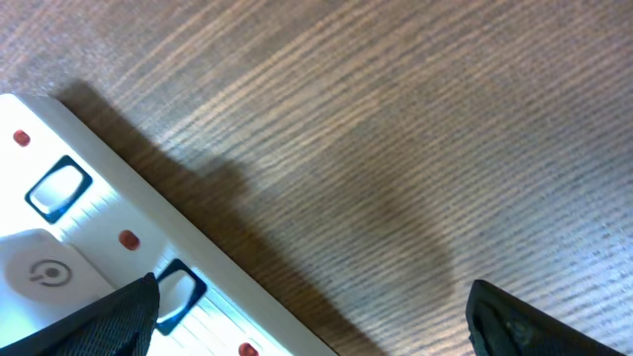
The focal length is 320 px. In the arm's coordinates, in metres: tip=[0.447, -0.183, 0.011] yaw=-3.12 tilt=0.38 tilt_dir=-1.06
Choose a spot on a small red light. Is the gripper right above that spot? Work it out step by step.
Small red light: pixel (21, 137)
Where the gripper would land: (323, 270)
Error right in the image ≈ -0.104 m
Error up in the image ≈ 0.046 m
Image right, in the arm's axes = (cos(yaw), sin(yaw)) = (cos(-3.12), sin(-3.12)) = (-1.000, -0.022)
Image up, in the arm's axes = (-sin(yaw), cos(yaw)) = (0.022, -1.000)
Move = error right * image right + error up * image up = -0.104 * (-1.000, -0.022) + 0.046 * (0.022, -1.000) = (0.105, -0.044) m
Goal = tip + move = (0.447, -0.183) + (0.105, -0.044) = (0.552, -0.227) m
Length of the move = sqrt(0.105^2 + (-0.044)^2) = 0.114 m
Lined up (within 0.02 m)? 0.114 >= 0.02, so no
